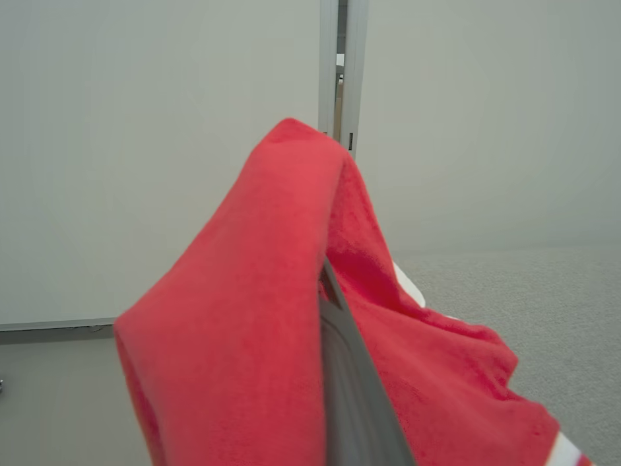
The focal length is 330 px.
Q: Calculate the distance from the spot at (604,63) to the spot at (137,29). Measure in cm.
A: 93.4cm.
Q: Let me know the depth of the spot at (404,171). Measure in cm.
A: 72.6cm.
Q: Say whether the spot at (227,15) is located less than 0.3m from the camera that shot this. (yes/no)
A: No.
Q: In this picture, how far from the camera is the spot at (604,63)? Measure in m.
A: 0.685m.
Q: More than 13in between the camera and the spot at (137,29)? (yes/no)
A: Yes.
